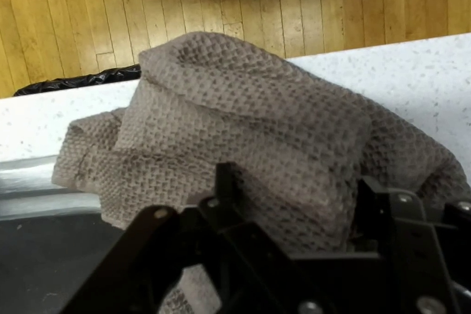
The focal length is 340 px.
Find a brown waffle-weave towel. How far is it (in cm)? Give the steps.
Position in the image: (205, 129)
Opposite edges: (87, 117), (465, 176)
Span in the image = √((465 - 87)² + (176 - 117)²) = 383 px
Actual span ≈ 19.3 cm
Depth = focal length × actual span / span in the image = 340 × 19.3 / 383 = 17.1 cm
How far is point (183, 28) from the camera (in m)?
1.013
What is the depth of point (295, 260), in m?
0.097
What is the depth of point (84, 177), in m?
0.187
